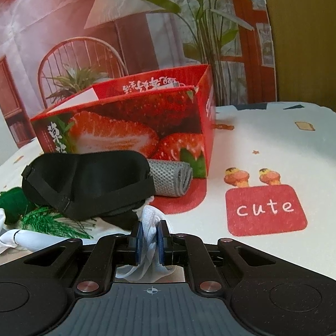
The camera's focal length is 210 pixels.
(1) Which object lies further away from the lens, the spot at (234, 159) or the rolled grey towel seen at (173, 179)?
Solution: spot at (234, 159)
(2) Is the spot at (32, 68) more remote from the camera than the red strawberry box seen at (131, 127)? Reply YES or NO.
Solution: YES.
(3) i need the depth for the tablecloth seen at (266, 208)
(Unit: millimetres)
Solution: 223
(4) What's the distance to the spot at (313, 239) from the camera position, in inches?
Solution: 6.7
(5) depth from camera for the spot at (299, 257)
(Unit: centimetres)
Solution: 15.9
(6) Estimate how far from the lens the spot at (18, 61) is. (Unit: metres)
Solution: 0.651
